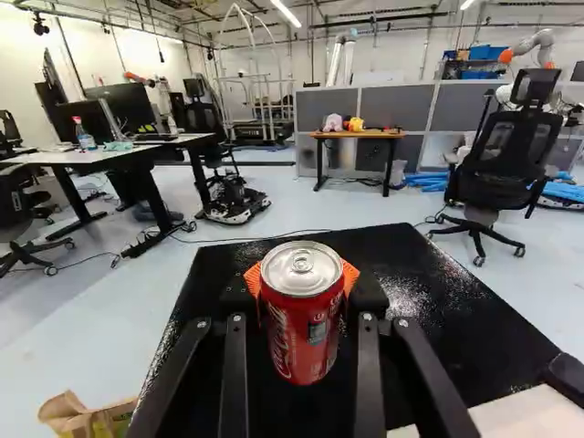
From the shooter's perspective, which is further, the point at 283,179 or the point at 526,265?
the point at 283,179

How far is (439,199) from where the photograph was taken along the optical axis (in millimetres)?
2546

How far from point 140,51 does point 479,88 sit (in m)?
8.101

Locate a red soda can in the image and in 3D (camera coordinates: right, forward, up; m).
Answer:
(303, 319), at (0.001, 0.136, -0.057)

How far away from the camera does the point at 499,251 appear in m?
1.671

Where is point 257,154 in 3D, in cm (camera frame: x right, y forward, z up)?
(-96.5, 481.5, 162.5)

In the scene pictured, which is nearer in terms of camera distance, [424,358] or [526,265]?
[424,358]

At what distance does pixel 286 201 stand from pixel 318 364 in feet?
8.280

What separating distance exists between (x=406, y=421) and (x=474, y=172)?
1.850 m

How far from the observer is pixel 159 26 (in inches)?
230.25

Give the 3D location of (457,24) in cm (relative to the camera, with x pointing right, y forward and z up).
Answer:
(412.8, 558.6, 541.6)

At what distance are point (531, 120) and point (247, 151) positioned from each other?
4.825 m

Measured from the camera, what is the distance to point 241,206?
2203mm

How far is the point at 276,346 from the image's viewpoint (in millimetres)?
160

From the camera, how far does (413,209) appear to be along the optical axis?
2.352 m

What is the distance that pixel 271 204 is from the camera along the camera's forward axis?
2.567 metres

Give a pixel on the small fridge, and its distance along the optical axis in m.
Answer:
(447, 306), 0.303 m

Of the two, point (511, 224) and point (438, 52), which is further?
point (438, 52)

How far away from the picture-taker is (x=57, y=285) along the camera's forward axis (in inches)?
59.51
